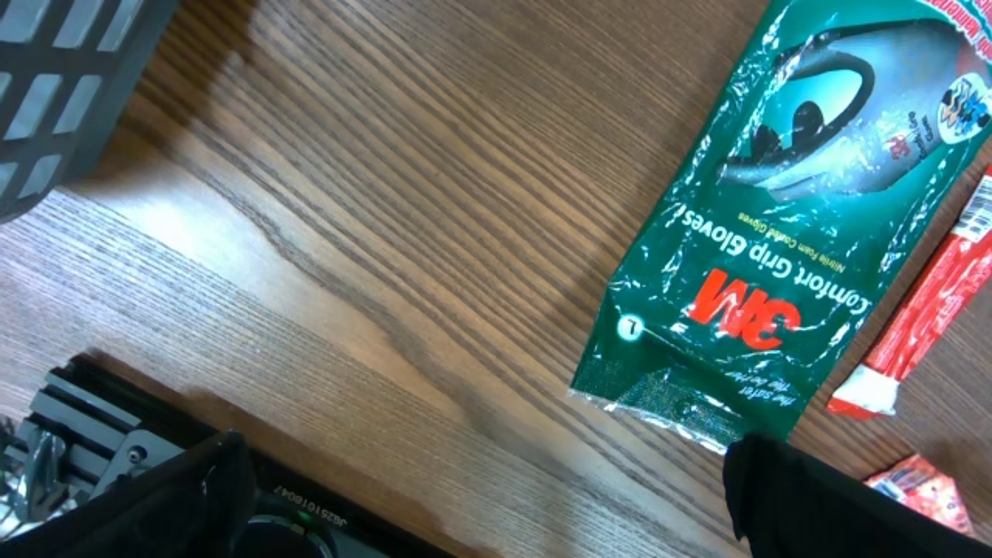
Would the gripper's fingertips stop short of the packet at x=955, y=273 on a forward move of 100 mm?
Options: No | Yes
Yes
What sideways direction in this view does the packet need to be moved for it to be in line with the gripper?
Options: left | right
left
Would 100 mm of travel straight ahead put the fingertips further forward than the green pack?
Options: Yes | No
No
Name the horizontal side of the gripper, as seen in the picture, where the green pack is.
Options: right | left
right
Which way does the green pack have to go in the picture to reach the packet? Up or down?
Options: up | down
down
